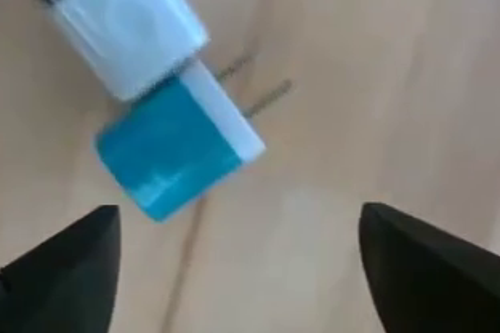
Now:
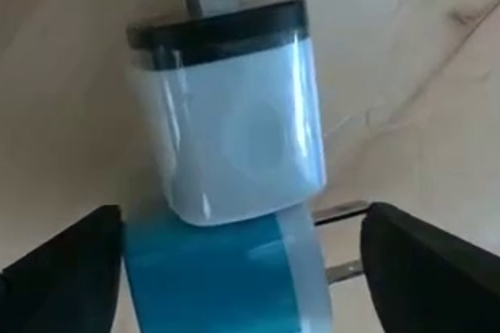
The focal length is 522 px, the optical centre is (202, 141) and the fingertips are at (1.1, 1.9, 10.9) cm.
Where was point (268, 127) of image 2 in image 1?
[138, 12]
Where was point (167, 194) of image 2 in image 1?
[104, 89]
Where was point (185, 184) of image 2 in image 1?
[109, 74]
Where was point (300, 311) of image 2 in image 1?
[229, 140]
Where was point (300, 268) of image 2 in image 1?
[214, 110]
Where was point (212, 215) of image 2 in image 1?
[134, 89]
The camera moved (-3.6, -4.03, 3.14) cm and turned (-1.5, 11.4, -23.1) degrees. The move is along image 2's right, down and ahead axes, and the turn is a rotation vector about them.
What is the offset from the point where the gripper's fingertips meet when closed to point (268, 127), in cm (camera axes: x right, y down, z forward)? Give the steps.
Match in image 1: (138, 12)
Lens distortion: small
With the camera's turn undone = (138, 12) rotated by (1.5, -11.4, 23.1) degrees = (93, -44)
Shift in x = 93 - 268 = -175 px
Pixels from centre = 93 - 202 = -109 px
Depth = (focal length × move right - pixels from centre × move ahead) / shift = (522 × (-3.6) - (-109) × 3.14) / (-175) = (-1879.2 - (-342.26)) / (-175) = -1536.94 / (-175) = 8.8 cm
Right of the camera = (x - centre x) × depth / focal length = (268 - 202) × 8.8 / 522 = 1.1 cm
Down from the camera = (y - centre y) × depth / focal length = (127 - 141) × 8.8 / 522 = -0.2 cm
Offset = (right, down, depth) - fingertips = (1.1, -0.2, 8.8) - (1.1, 1.9, 10.9) = (0.0, -2.1, -2.1) cm
Between the fingers? no
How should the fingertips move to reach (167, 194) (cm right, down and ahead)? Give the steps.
Match in image 1: (104, 89)
Lens distortion: small
With the camera's turn undone = (104, 89) rotated by (1.5, -11.4, 23.1) degrees = (27, 14)
Shift in y = 14 - 194 = -180 px
Pixels from centre = 14 - 141 = -127 px
Depth = (focal length × move down - pixels from centre × move ahead) / shift = (522 × (-4.03) - (-127) × 3.14) / (-180) = (-2103.66 - (-398.78)) / (-180) = -1704.88 / (-180) = 9.5 cm
Right of the camera = (x - centre x) × depth / focal length = (167 - 202) × 9.5 / 522 = -0.6 cm
Down from the camera = (y - centre y) × depth / focal length = (194 - 141) × 9.5 / 522 = 1.0 cm
Offset = (right, down, depth) - fingertips = (-0.6, 1.0, 9.5) - (1.1, 1.9, 10.9) = (-1.7, -0.9, -1.4) cm
Between the fingers? maybe
